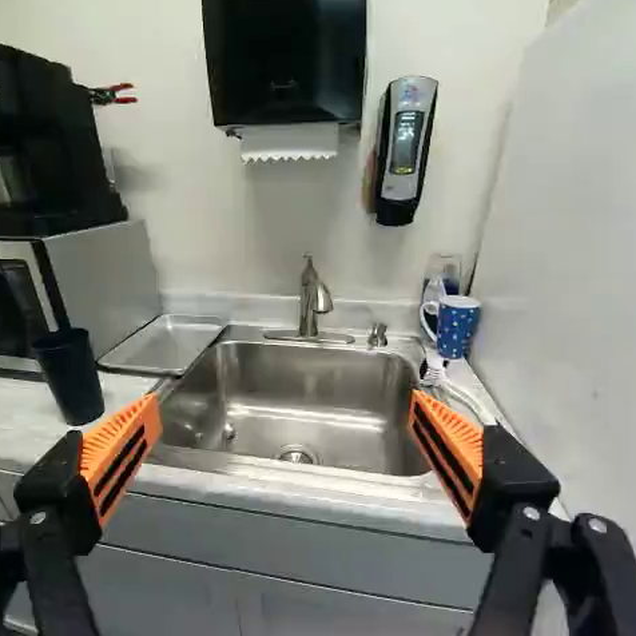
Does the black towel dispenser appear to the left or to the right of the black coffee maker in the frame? right
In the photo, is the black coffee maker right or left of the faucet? left
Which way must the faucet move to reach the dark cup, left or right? left
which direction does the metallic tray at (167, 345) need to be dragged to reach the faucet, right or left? right
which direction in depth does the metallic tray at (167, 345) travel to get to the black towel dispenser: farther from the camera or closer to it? closer
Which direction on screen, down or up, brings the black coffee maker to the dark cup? down
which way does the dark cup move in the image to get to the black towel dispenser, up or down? up
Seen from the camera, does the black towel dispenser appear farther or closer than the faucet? closer
